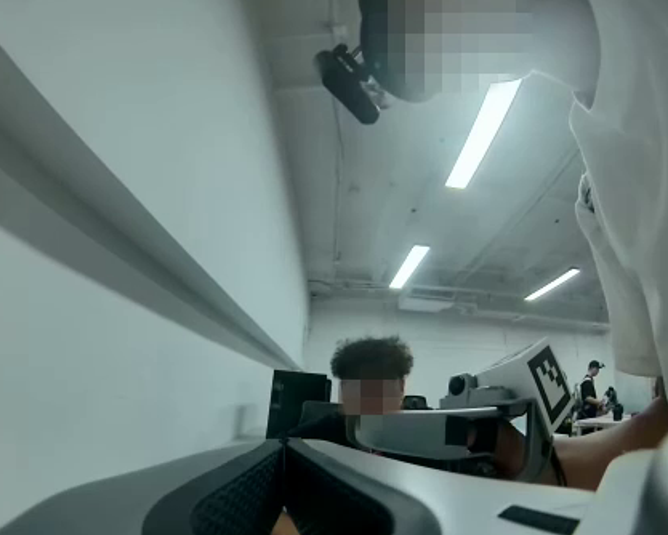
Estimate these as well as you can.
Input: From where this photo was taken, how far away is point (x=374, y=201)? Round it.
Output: 3.1 m
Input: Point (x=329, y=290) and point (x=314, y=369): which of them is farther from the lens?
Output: point (x=329, y=290)
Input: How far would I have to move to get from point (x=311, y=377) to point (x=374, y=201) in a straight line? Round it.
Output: 2.4 m
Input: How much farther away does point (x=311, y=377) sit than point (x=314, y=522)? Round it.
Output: 1.3 m
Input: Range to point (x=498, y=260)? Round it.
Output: 4.1 m
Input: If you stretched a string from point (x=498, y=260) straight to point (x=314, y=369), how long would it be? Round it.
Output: 3.9 m
